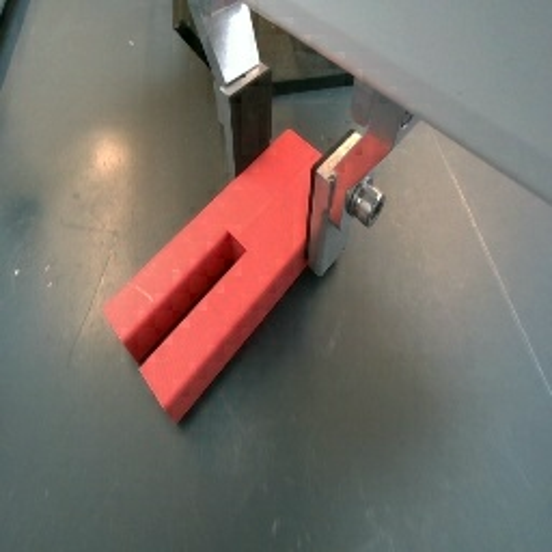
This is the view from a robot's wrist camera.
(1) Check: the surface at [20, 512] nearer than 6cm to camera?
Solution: Nope.
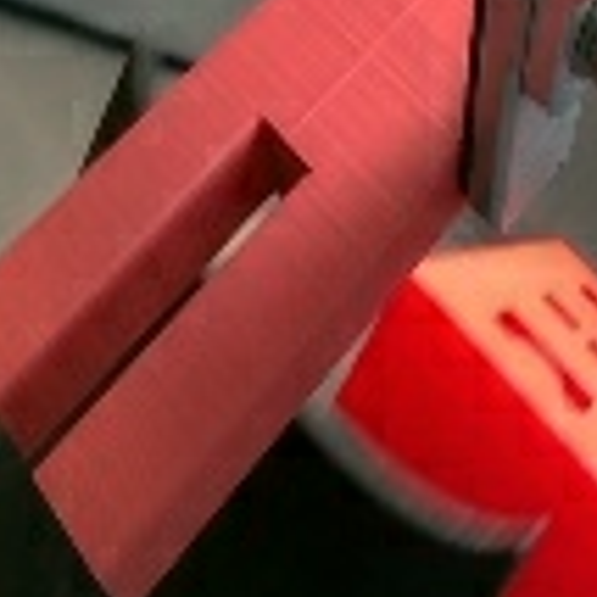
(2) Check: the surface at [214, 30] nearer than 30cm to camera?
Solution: Nope.
